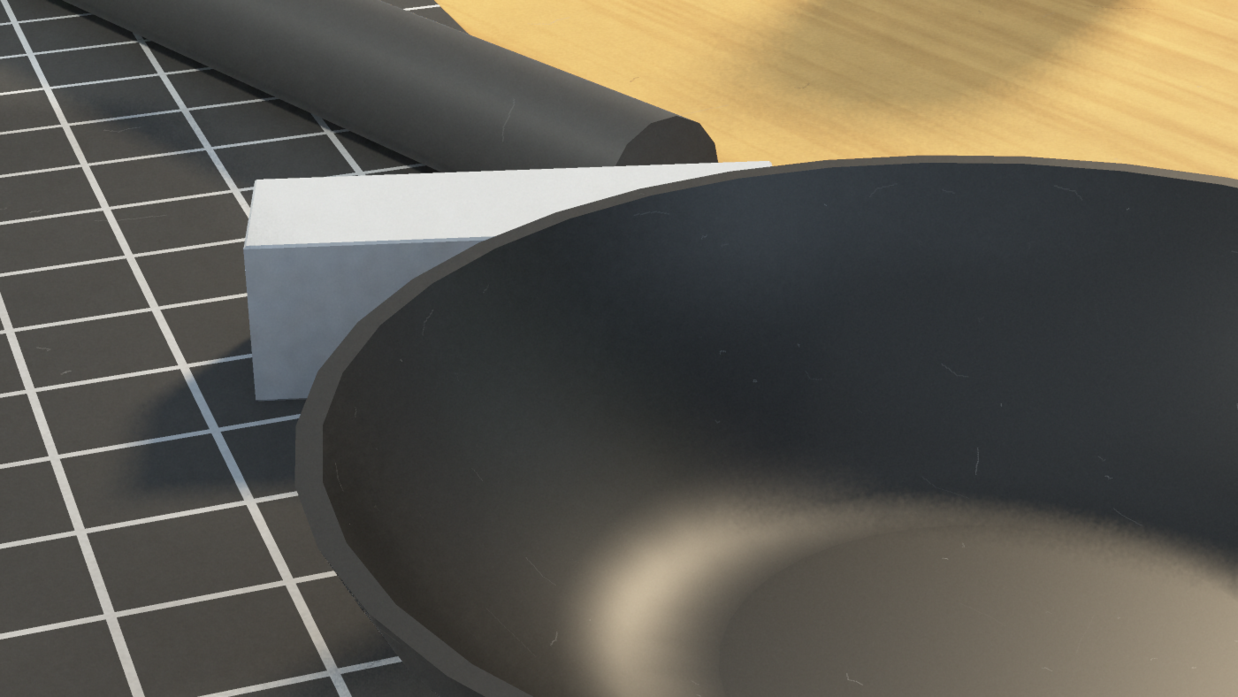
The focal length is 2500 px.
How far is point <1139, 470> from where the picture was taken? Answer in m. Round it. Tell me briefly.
Looking through the camera, point <1139, 470> is about 0.33m away.
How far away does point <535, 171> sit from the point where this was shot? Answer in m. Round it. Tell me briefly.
From the viewpoint of this photo, point <535, 171> is 0.39m away.
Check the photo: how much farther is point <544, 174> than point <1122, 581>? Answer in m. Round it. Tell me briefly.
The distance from the camera to point <544, 174> exceeds that to point <1122, 581> by 0.07m.
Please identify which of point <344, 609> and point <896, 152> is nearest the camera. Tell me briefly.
Between point <344, 609> and point <896, 152>, the one closer to the camera is point <344, 609>.
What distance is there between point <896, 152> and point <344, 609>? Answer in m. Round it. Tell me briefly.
Straight-line distance, point <896, 152> to point <344, 609>: 0.19m.
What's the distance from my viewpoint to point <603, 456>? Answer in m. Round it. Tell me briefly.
The z-distance from the camera to point <603, 456> is 0.32m.
